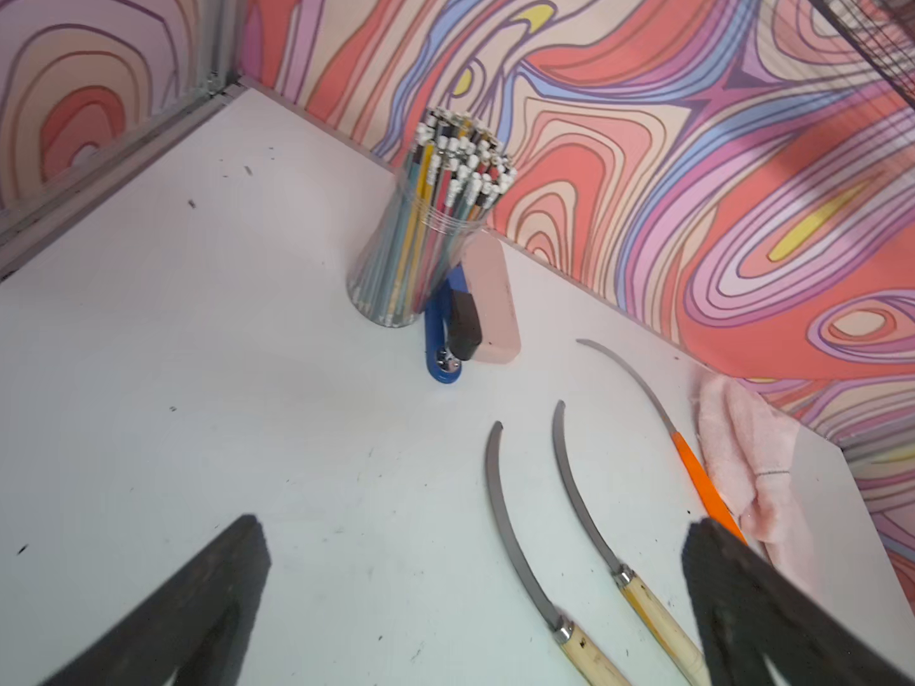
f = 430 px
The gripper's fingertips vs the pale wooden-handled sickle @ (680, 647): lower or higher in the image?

higher

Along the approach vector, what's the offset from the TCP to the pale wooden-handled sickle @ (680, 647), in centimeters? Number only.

14.7

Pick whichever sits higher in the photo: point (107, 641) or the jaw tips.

the jaw tips

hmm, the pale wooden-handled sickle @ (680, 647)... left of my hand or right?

right

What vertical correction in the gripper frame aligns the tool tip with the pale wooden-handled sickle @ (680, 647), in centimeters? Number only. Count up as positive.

-35.0

